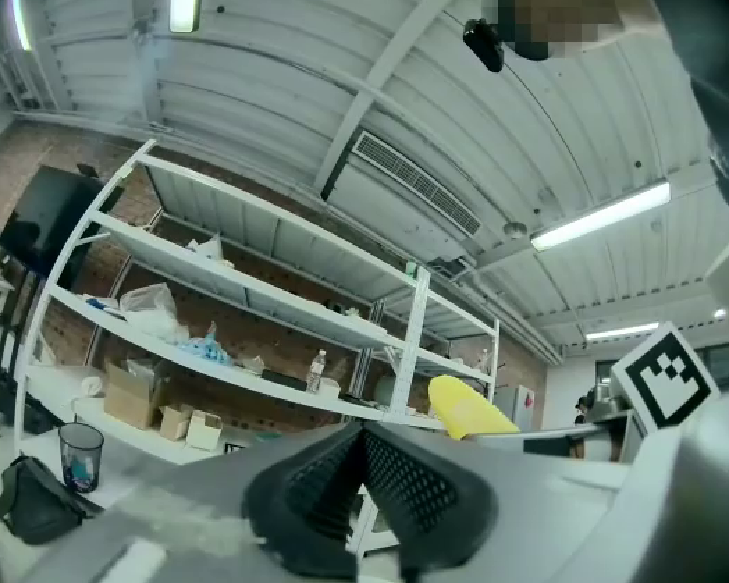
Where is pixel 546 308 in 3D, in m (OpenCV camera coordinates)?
(2.733, 0.185, 2.620)

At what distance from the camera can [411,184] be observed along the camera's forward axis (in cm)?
146.4

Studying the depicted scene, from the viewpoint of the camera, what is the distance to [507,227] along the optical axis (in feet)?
4.628

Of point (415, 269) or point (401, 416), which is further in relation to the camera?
point (415, 269)

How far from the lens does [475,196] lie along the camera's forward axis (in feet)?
5.465

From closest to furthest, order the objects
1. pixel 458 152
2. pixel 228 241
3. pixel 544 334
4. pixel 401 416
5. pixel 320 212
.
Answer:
pixel 401 416 → pixel 458 152 → pixel 228 241 → pixel 320 212 → pixel 544 334

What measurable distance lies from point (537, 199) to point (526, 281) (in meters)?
1.250

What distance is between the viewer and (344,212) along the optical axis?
5.938ft

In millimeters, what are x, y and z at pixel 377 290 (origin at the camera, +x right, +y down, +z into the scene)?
(99, -11, 1559)

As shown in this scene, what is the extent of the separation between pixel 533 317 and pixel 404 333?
2.584 meters

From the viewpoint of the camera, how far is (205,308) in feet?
3.979

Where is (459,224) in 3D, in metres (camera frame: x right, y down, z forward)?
(0.777, -0.556, 1.632)

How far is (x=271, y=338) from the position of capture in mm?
1371

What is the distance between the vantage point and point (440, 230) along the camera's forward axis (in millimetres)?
1714

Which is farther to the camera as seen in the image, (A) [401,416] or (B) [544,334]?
(B) [544,334]

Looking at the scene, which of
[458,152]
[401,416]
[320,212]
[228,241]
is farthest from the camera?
[320,212]

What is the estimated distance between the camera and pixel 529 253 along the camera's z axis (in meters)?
1.718

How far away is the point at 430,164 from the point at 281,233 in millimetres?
1269

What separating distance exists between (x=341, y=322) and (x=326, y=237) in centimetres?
45.4

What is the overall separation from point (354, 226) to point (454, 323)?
120.3 centimetres

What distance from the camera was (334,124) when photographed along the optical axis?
4.657ft

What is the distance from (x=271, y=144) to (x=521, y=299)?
3.558 meters
